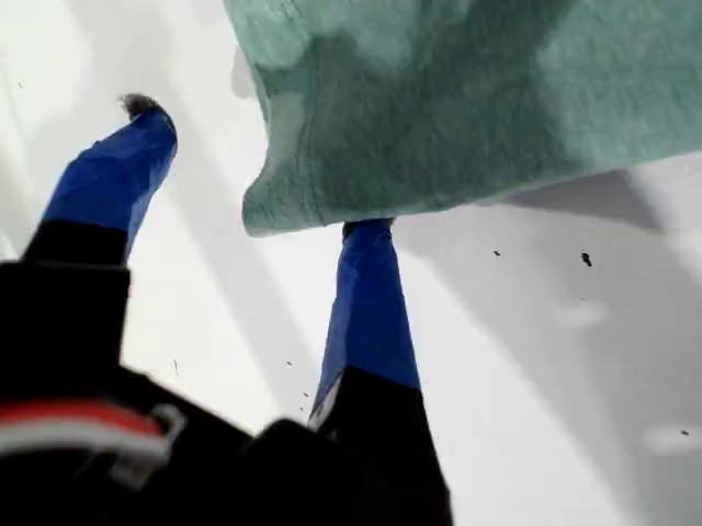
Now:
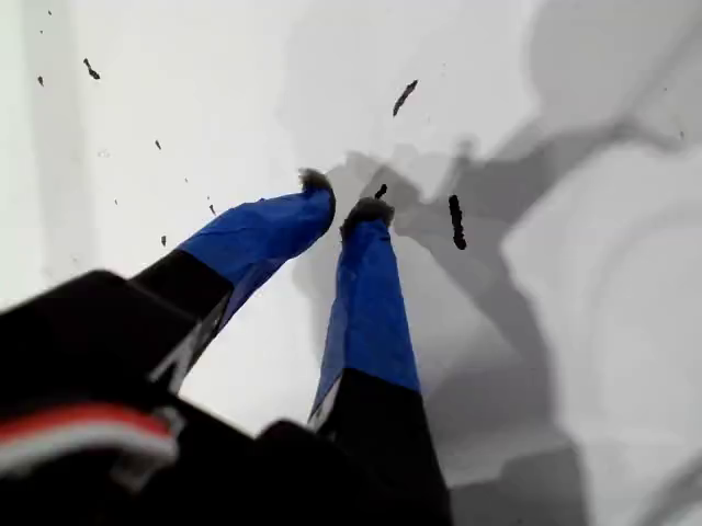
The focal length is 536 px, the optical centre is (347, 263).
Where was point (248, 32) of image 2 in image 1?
[552, 438]
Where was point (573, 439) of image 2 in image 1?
out of view
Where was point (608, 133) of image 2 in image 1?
out of view
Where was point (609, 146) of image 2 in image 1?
out of view
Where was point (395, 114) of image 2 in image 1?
out of view
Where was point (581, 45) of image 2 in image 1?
out of view
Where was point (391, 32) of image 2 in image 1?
out of view
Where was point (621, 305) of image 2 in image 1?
out of view
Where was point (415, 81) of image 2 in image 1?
out of view
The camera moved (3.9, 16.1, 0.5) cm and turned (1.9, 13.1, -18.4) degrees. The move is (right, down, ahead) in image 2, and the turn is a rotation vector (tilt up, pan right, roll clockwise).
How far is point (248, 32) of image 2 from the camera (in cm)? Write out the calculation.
Same point in image 1: (552, 438)
Lens distortion: small
Corrected for the turn = (552, 438) rotated by (-1.9, -13.1, 18.4) degrees = (360, 484)
Shift in y = 484 - 32 = 452 px
Pixels from centre = 484 - 263 = 221 px
Depth = (focal length × move down - pixels from centre × move ahead) / shift = (536 × 16.1 - 221 × 0.5) / 452 = (8629.6 - 110.5) / 452 = 8519.1 / 452 = 18.8 cm
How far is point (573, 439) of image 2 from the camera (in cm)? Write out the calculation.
Same point in image 1: out of view, so can't triangulate
Depth by eye ≈ 17.1 cm
